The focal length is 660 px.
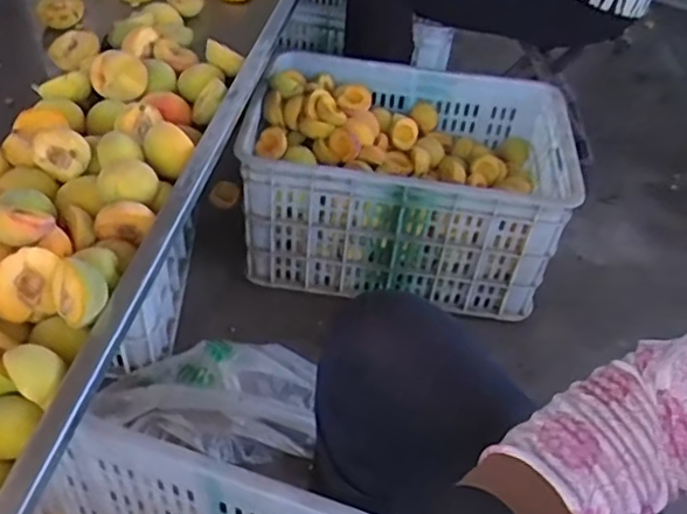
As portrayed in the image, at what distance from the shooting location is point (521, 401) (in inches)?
20.35

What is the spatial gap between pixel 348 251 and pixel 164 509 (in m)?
0.53

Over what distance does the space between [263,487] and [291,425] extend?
1.049ft

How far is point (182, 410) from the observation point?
894 millimetres

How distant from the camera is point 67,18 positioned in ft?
3.22

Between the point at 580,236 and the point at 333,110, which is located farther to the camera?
the point at 580,236

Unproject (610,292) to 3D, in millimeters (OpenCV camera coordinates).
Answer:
(536, 72, 1323)

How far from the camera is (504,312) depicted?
1.18 metres

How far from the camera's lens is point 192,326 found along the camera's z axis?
111.6 cm

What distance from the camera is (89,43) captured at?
87.8 centimetres

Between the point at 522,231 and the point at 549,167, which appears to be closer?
the point at 522,231

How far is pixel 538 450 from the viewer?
1.131ft

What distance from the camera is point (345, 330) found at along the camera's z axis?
49.9 centimetres

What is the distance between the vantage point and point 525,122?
3.998 feet

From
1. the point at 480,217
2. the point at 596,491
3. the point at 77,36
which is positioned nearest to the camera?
the point at 596,491

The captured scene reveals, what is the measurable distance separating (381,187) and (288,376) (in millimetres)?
316

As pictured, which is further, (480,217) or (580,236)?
(580,236)

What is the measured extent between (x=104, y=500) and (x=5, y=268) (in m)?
0.37

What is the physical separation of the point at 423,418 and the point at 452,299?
653 mm

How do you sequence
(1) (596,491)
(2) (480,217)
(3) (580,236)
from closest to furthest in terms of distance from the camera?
(1) (596,491) → (2) (480,217) → (3) (580,236)

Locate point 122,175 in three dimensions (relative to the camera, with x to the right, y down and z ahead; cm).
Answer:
(-22.3, -8.2, 66.4)

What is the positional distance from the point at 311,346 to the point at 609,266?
2.227 feet

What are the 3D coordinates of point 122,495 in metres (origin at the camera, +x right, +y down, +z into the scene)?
(-0.248, 0.268, 0.739)
